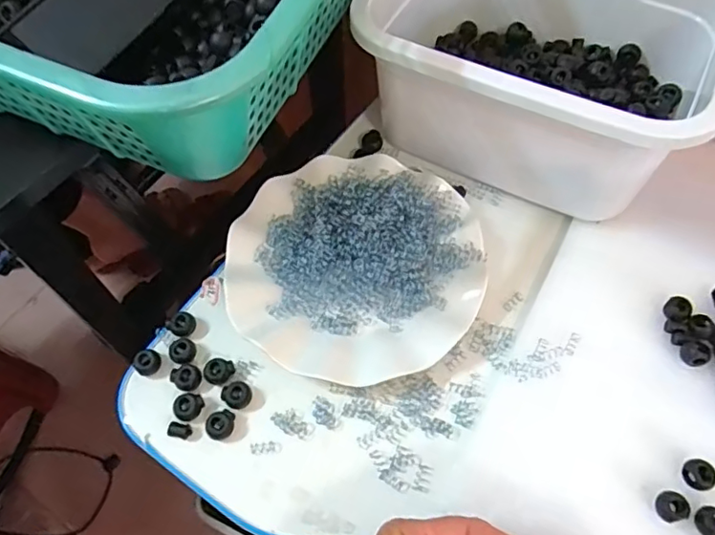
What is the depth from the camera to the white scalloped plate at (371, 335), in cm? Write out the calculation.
Opposite edges: (224, 270), (486, 270)
True span across the view ~ 19.2 cm
Span in pixels = 486 - 224 = 262 px
Focal length ~ 550 px
Depth = focal length * true span / span in pixels = 550 * 19.2 / 262 = 40.3 cm
